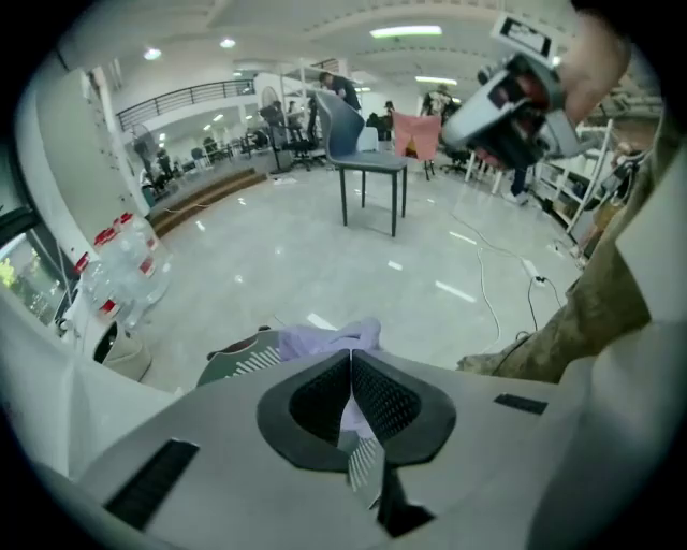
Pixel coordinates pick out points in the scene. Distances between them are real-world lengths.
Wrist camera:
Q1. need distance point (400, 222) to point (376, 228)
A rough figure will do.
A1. 21 cm

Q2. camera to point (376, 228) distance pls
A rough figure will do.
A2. 105 cm

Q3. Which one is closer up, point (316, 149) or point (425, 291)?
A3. point (425, 291)

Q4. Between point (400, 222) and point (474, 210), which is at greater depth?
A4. point (474, 210)

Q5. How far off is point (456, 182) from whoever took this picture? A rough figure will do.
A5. 205 cm

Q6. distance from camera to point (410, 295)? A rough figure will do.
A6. 68 cm

